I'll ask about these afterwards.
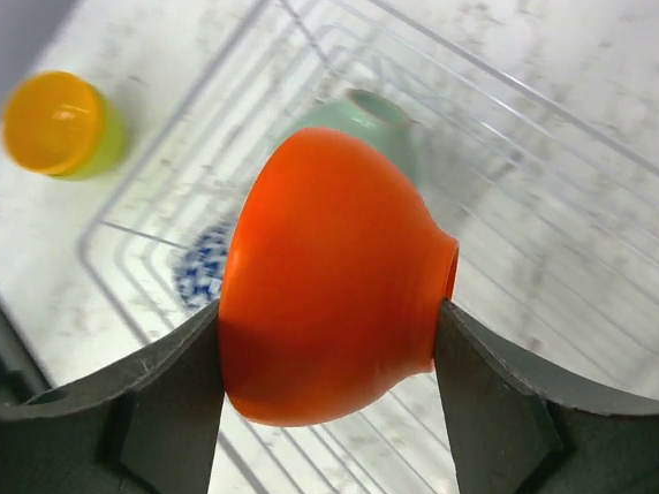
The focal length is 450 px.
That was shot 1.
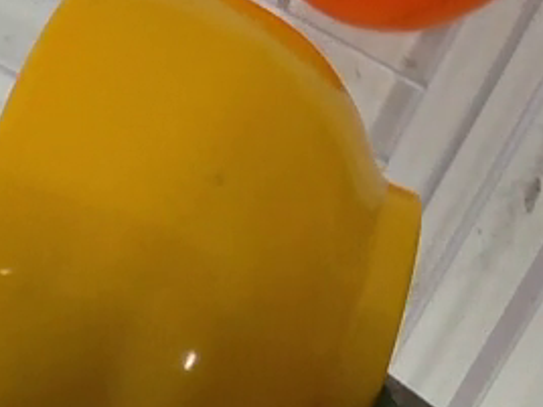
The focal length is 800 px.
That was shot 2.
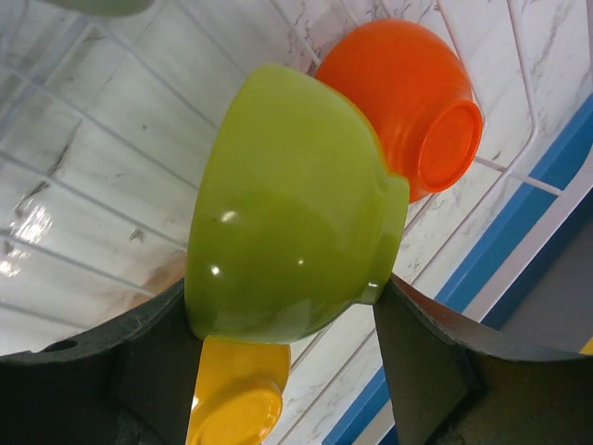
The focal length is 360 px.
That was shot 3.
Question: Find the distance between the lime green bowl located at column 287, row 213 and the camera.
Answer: Roughly 97 millimetres.

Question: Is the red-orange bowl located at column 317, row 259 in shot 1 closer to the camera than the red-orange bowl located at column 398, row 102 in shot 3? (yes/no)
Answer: Yes.

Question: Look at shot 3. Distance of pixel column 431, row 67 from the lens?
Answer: Roughly 173 millimetres.

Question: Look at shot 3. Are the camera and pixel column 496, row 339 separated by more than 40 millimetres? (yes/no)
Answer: Yes.

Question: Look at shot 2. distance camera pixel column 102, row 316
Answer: Roughly 99 millimetres.

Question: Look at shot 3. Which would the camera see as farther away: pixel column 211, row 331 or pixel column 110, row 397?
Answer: Pixel column 211, row 331.

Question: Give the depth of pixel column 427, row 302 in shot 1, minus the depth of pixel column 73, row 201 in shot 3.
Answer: -37 millimetres.

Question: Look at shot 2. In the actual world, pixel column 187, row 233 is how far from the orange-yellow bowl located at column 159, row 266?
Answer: Roughly 6 millimetres.

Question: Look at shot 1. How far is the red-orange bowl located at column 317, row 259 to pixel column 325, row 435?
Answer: Roughly 313 millimetres.

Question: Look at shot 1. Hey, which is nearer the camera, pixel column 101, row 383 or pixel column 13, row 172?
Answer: Pixel column 101, row 383.

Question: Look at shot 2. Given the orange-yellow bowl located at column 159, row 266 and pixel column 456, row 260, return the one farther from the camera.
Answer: Pixel column 456, row 260.

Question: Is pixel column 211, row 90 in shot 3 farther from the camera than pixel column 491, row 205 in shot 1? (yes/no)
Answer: No.

